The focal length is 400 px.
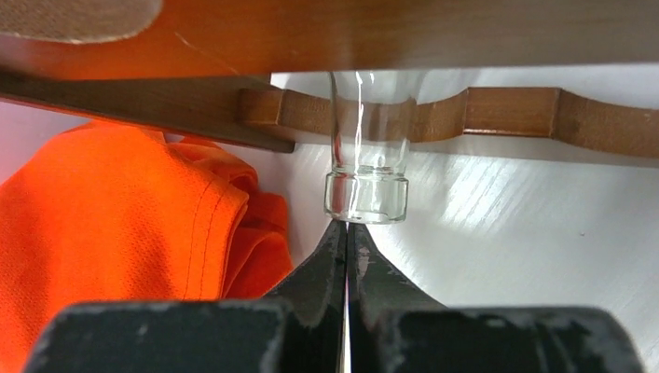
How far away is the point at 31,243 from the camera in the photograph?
7.51 inches

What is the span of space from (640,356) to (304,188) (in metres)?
0.147

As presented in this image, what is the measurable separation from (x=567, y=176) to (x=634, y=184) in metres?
0.021

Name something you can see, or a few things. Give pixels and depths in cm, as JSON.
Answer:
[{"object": "scalloped rail", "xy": [511, 116], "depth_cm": 11.9}]

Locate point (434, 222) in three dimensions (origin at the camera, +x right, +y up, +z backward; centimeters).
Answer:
(4.4, -1.5, -16.6)

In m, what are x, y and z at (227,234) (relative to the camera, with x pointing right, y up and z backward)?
(-0.036, -0.017, -0.148)

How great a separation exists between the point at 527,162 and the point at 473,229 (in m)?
0.033

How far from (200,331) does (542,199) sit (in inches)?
5.65

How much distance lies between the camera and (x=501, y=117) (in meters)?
0.120

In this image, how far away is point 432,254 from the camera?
165 millimetres

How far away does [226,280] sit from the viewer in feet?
0.565

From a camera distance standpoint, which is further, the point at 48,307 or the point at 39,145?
the point at 39,145

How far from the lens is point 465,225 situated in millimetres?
159

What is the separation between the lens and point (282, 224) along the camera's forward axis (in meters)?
0.194

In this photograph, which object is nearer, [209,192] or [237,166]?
[209,192]

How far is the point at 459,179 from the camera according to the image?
0.529 ft

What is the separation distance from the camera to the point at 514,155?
145mm

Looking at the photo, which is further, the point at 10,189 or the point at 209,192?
the point at 10,189
